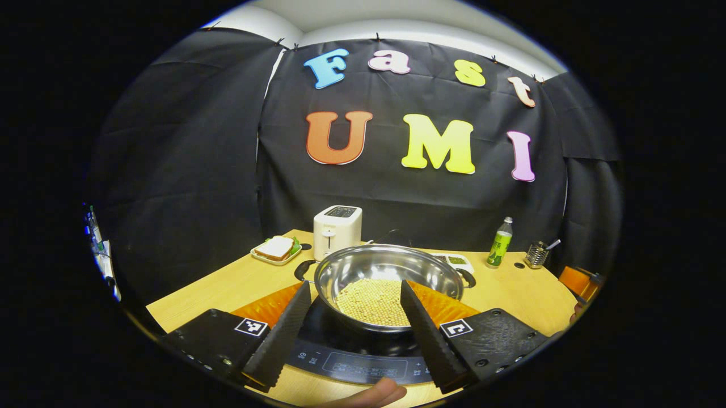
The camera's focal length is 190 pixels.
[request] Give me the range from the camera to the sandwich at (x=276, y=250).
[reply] 0.500 meters
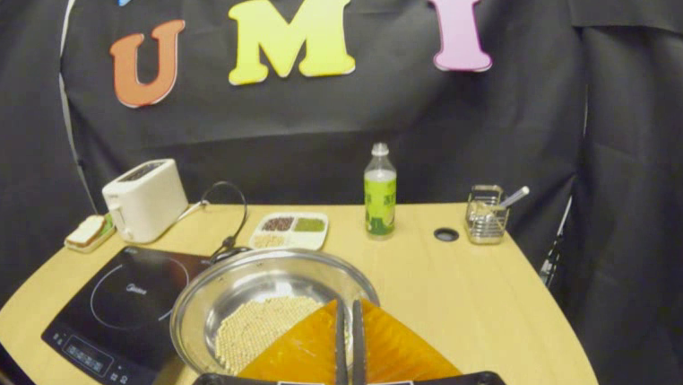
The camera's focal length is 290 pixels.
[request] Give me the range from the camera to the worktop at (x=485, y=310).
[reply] 0.375 meters
